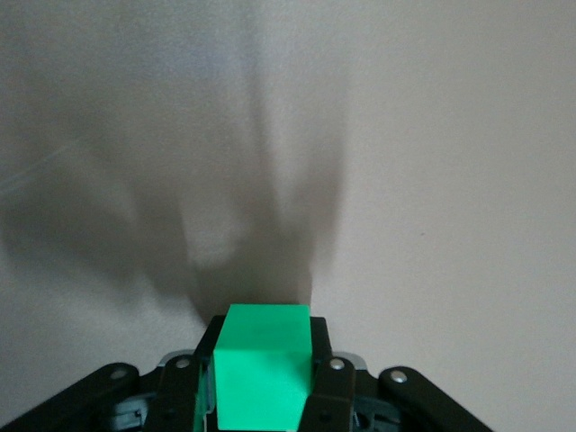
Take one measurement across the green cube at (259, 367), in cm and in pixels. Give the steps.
Physical size ≈ 3.4 cm
Endpoints: (214, 367), (311, 367)
Size in the image = 311 - 214 = 97 px
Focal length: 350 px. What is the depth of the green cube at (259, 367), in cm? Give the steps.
Depth = focal length · physical size / size in the image = 350 · 3.4 / 97 = 12.3 cm
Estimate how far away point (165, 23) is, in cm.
12.3
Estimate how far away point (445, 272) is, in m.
0.19
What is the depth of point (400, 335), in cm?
19.4
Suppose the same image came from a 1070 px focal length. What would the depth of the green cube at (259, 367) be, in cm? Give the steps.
Depth = focal length · physical size / size in the image = 1070 · 3.4 / 97 = 37.5 cm
